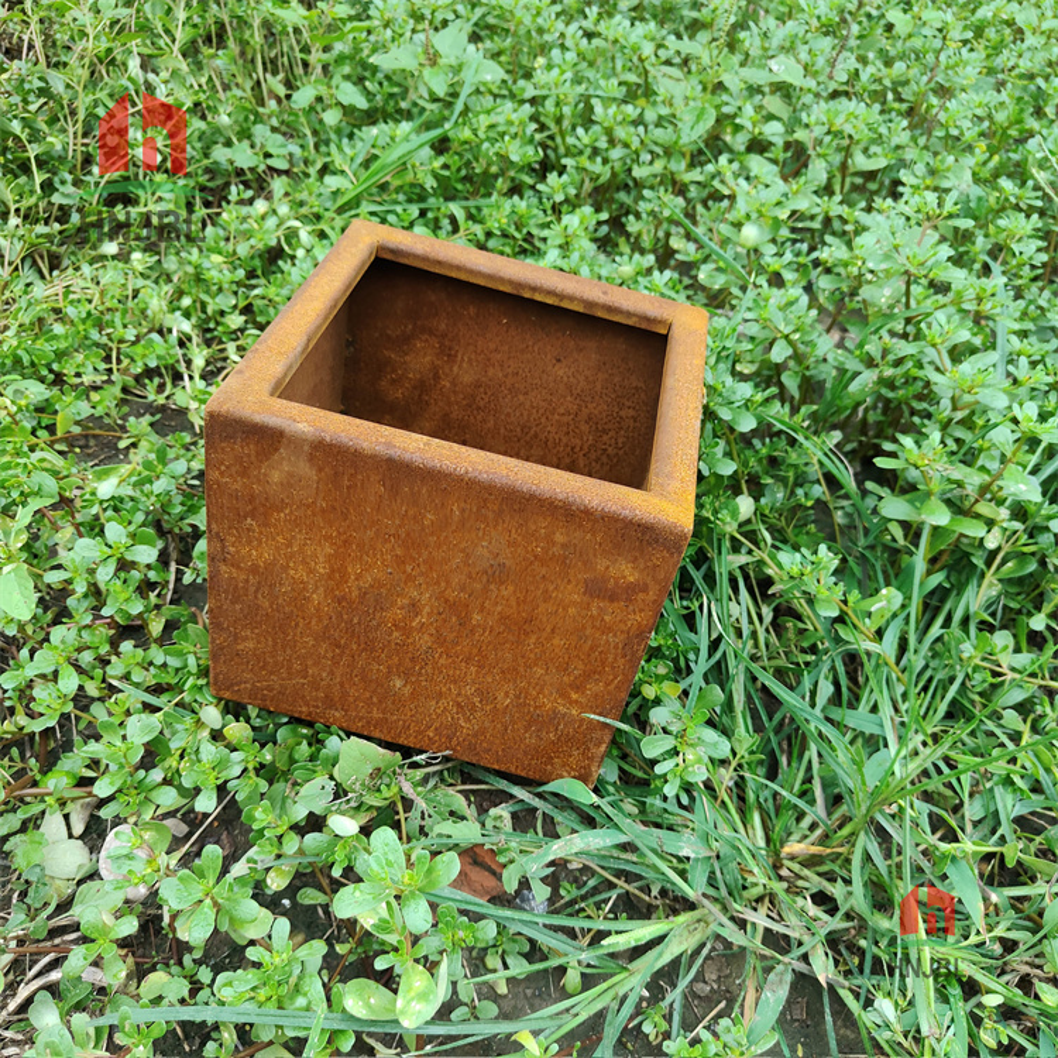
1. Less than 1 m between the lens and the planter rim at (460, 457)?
yes
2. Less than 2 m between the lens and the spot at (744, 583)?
yes
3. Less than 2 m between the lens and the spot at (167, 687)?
yes
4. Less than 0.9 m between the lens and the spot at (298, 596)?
yes
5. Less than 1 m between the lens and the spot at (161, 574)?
yes
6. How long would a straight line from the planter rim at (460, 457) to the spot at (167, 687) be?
0.22 m
